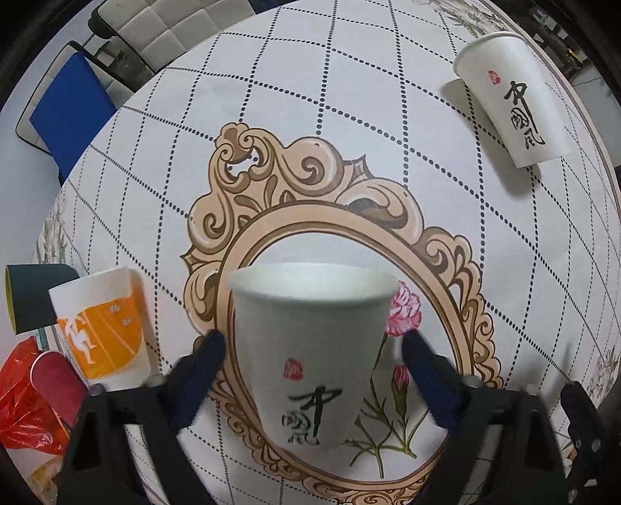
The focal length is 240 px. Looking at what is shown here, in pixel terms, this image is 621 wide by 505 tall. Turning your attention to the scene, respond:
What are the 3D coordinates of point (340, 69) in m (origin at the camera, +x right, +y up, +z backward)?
(0.021, 0.147, -0.135)

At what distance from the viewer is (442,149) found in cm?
13.0

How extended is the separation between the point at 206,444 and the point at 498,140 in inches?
14.39

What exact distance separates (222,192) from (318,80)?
109mm

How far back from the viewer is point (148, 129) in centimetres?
15.7

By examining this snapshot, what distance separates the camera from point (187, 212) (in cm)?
15.3

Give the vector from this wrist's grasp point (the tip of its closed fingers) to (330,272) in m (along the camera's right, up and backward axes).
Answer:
(0.010, 0.029, -0.006)

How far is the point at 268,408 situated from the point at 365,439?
0.349ft

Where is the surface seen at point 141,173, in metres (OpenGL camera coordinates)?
(-0.150, 0.079, -0.159)

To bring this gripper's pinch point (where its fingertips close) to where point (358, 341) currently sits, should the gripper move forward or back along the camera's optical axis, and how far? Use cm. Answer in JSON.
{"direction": "back", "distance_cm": 4.8}

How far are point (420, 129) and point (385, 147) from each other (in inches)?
1.21

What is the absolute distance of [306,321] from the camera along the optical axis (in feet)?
0.244

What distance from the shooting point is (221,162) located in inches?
5.86

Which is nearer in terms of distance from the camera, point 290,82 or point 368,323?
point 368,323

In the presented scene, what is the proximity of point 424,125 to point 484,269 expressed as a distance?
0.105 metres

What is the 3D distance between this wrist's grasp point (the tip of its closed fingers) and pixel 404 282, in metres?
0.061

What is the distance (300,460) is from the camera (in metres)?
0.150

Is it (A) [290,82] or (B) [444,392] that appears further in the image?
(A) [290,82]

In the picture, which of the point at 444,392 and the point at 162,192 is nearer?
the point at 444,392

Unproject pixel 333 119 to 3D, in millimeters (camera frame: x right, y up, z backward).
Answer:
(14, 97, -138)

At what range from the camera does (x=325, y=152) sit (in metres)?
0.140

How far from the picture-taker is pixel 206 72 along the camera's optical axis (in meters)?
0.148

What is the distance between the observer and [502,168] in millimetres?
124

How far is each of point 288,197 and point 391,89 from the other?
0.113 m

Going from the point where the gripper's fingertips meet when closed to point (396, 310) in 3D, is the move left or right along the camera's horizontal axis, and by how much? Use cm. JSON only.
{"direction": "right", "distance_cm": 5.2}
